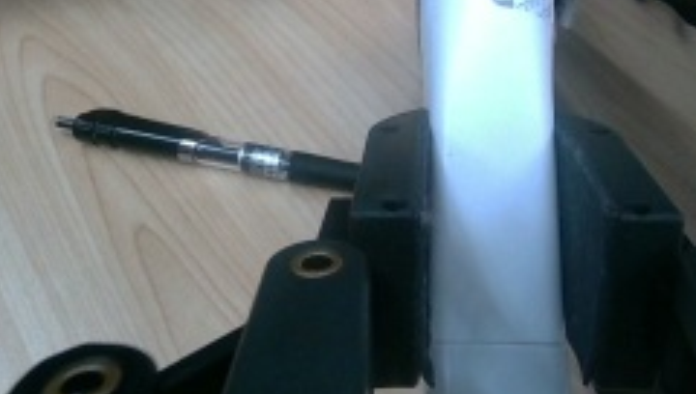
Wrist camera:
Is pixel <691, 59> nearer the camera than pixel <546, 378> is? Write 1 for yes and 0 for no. 0
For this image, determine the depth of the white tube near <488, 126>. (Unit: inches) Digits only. 3.9
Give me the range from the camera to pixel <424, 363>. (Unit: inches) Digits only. 3.4
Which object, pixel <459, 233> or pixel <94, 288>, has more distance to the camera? pixel <94, 288>
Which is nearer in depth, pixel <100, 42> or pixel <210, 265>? pixel <210, 265>
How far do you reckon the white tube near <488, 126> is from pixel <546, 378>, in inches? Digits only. 1.5
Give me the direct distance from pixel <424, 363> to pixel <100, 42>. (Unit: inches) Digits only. 10.0
